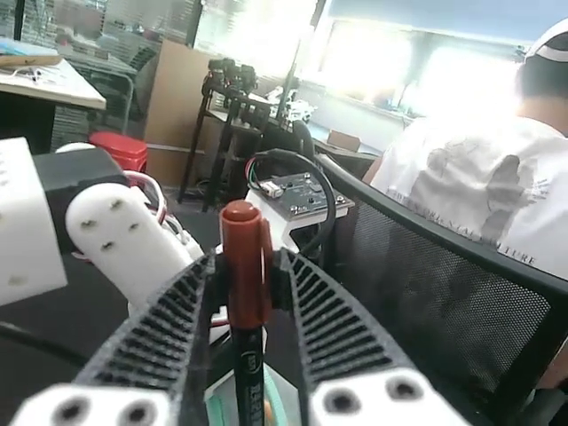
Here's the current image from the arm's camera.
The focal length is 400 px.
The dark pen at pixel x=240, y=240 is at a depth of 0.13 m.
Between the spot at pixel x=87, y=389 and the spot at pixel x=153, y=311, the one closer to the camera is the spot at pixel x=87, y=389.
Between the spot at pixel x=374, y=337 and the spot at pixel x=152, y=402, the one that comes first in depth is the spot at pixel x=152, y=402.
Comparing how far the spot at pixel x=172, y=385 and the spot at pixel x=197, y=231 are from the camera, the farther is the spot at pixel x=197, y=231.
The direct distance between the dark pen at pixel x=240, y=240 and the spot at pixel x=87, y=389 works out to 0.06 m.
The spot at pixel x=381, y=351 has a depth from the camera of 0.09 m.
